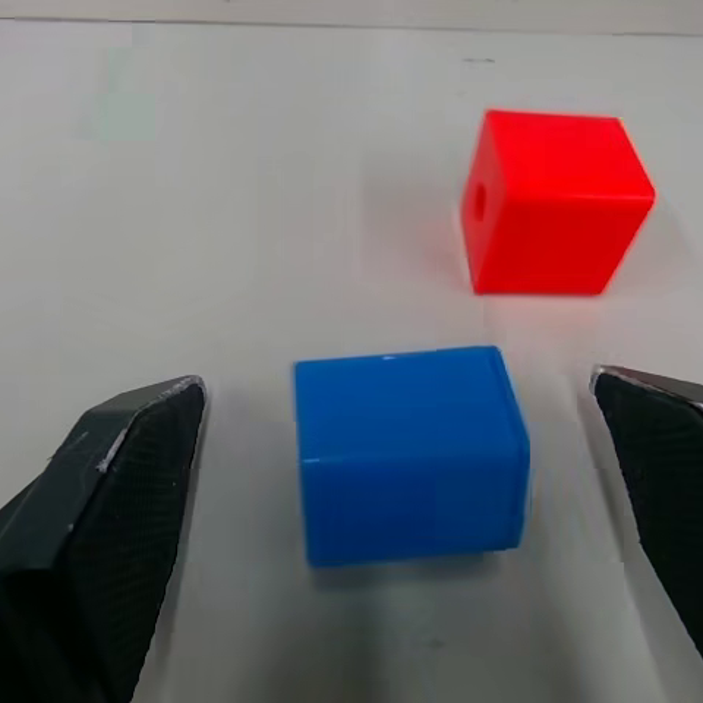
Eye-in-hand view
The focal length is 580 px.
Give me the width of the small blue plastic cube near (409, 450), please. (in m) 0.032
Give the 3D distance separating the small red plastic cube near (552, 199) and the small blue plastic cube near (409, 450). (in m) 0.061
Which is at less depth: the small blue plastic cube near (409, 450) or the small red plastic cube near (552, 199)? small blue plastic cube
